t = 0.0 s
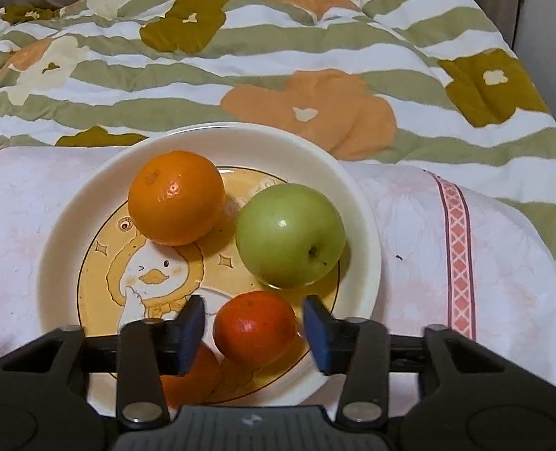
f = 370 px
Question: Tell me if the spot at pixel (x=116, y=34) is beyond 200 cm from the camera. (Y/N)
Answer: N

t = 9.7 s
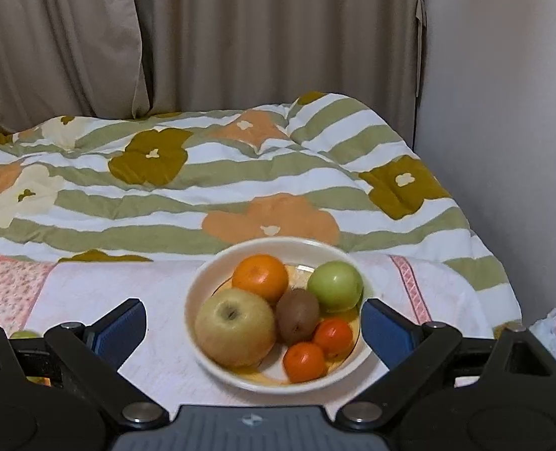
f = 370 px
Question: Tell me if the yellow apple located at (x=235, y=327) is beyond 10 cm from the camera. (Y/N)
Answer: Y

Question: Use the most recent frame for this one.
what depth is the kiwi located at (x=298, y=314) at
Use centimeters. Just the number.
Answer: 32.0

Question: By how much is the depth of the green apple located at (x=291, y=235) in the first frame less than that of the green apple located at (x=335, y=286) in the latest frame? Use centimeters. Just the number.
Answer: 18.2

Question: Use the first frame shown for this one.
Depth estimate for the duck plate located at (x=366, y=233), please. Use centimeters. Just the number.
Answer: 19.0

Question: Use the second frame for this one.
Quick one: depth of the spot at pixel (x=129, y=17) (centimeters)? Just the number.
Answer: 98.2

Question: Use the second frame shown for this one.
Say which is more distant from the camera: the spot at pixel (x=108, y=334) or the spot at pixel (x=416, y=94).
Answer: spot at pixel (x=416, y=94)

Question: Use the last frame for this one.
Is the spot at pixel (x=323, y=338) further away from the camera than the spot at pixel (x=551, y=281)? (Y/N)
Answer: N

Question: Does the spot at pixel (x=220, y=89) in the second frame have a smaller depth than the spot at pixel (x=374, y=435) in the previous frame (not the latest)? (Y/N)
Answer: N

